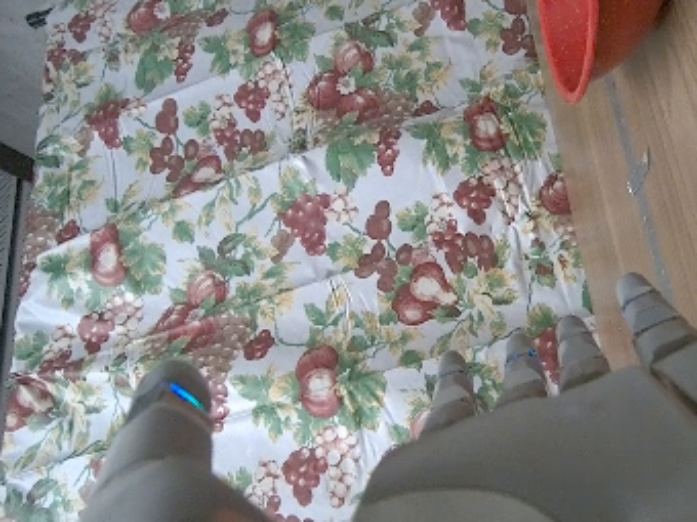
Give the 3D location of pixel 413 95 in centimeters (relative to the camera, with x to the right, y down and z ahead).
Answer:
(11.3, -25.2, 75.9)

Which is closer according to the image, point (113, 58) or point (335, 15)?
point (335, 15)

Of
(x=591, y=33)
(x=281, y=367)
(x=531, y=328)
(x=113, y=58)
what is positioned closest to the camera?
(x=591, y=33)

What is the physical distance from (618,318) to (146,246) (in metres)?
0.703

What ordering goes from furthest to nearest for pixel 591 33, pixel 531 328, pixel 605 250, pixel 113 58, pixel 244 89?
pixel 113 58
pixel 244 89
pixel 531 328
pixel 605 250
pixel 591 33

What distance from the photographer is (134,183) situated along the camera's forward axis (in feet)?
2.869

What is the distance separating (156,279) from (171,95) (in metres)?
0.306

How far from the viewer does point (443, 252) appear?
0.647 m

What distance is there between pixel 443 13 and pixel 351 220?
357 millimetres

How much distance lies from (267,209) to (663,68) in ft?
1.964

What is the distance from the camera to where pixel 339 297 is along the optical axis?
0.678 m

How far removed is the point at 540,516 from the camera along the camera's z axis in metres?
0.053

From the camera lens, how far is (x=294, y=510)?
1.979 feet

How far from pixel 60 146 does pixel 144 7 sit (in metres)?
0.287

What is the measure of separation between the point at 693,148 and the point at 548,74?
1.415ft

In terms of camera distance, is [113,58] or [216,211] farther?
[113,58]

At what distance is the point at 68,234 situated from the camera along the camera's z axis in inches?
34.25

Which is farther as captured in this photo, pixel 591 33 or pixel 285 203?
pixel 285 203

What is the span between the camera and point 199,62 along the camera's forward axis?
888 millimetres

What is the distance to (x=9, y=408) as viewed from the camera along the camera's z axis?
2.579 feet

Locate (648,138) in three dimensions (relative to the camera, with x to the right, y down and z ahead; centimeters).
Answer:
(21.0, -8.0, 28.7)

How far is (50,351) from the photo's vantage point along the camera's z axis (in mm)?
818

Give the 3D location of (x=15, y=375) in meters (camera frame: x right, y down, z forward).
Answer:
(-0.493, 0.164, 0.808)
